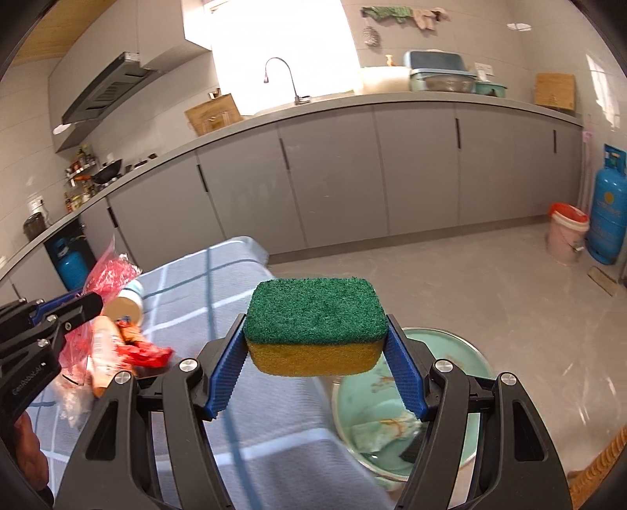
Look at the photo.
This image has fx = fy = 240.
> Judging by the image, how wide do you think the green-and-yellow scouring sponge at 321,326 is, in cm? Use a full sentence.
The real width of the green-and-yellow scouring sponge at 321,326 is roughly 6.4 centimetres.
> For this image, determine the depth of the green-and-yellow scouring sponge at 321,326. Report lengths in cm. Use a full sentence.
In camera coordinates, the green-and-yellow scouring sponge at 321,326 has a depth of 10.1 centimetres.
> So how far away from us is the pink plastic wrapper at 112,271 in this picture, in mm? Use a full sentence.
The distance between the lens and the pink plastic wrapper at 112,271 is 135 millimetres.
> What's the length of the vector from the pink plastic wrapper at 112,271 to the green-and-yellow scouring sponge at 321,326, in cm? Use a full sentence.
The direct distance between the pink plastic wrapper at 112,271 and the green-and-yellow scouring sponge at 321,326 works out to 16.0 centimetres.
